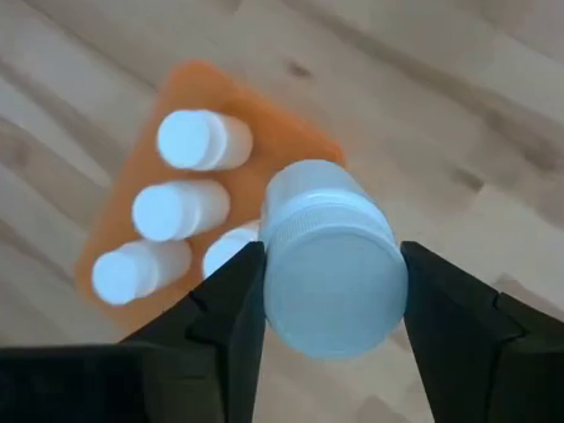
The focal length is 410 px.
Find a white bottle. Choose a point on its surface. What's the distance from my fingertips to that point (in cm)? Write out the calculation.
Where the fingertips would meet: at (341, 266), depth ≈ 10.9 cm
White bottle: at (144, 265), depth ≈ 27.2 cm
Ahead = object depth − fingertip depth = 27.2 − 10.9 = 16.3 cm
Right of the fingertips ≈ -11.6 cm
Down from the fingertips ≈ 2.8 cm
Straight-line distance = √(ahead² + right² + down²) = √(16.3² + (-11.6)² + 2.8²) = 20.2 cm
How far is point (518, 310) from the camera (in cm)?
6.8
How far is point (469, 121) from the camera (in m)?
0.28
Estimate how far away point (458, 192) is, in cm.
28.1
